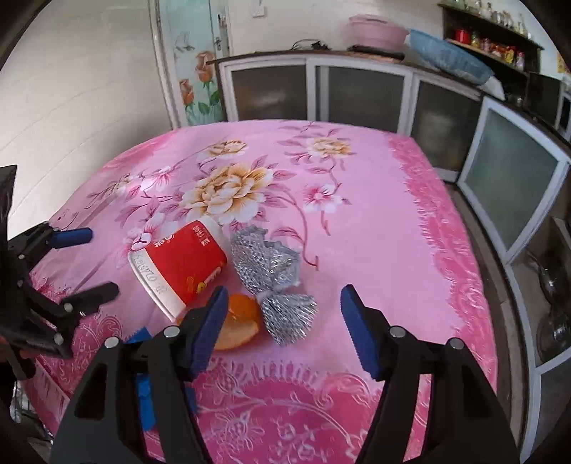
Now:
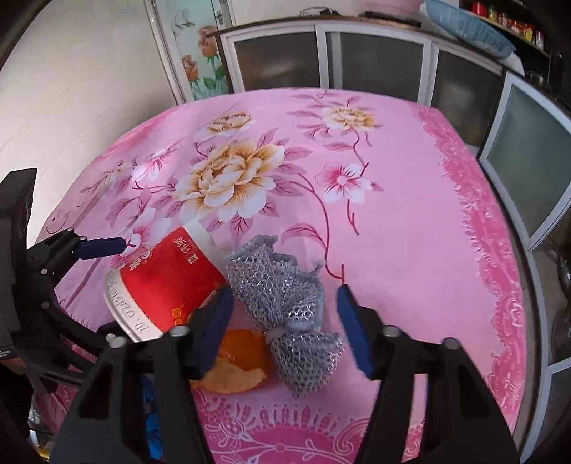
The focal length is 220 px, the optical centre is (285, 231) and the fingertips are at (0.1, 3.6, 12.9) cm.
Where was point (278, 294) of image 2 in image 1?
[268, 265]
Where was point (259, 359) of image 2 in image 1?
[253, 313]
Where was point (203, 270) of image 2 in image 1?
[212, 250]
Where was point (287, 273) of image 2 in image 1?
[275, 249]
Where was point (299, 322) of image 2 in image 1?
[283, 284]
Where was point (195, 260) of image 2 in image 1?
[207, 242]
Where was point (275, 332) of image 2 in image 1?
[265, 293]
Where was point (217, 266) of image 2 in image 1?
[223, 249]
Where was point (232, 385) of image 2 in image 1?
[229, 342]
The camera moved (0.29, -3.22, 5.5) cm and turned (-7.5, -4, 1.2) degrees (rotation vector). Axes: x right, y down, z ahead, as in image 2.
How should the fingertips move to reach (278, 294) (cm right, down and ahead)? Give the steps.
Match in image 1: (268, 265)
Lens distortion: small
Corrected for the turn = (268, 265) rotated by (7.5, 4, -1.2) degrees = (284, 236)
Disparity in y = 236 − 294 = -58 px
Pixels from centre = 236 − 231 = 5 px
Depth = (focal length × move down − pixels from centre × move ahead) / disparity = (220 × (-3.22) − 5 × 5.5) / (-58) = (-708.4 − 27.5) / (-58) = -735.9 / (-58) = 12.7 cm
Right of the camera = (x − centre x) × depth / focal length = (278 − 285) × 12.7 / 220 = -0.4 cm
Down from the camera = (y − centre y) × depth / focal length = (294 − 231) × 12.7 / 220 = 3.6 cm
Offset = (right, down, depth) − fingertips = (-0.4, 3.6, 12.7) − (0.1, 3.6, 12.9) = (-0.5, 0.0, -0.2) cm
Between the fingers? yes
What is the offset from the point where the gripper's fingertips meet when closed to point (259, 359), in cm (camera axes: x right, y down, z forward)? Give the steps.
Match in image 1: (253, 313)
Lens distortion: too large to triangulate
Estimated depth ≈ 11.1 cm
Right of the camera ≈ -1.5 cm
Down from the camera ≈ 7.3 cm
Offset = (right, down, depth) − fingertips = (-1.5, 7.3, 11.1) − (0.1, 3.6, 12.9) = (-1.6, 3.7, -1.8) cm
Between the fingers? no
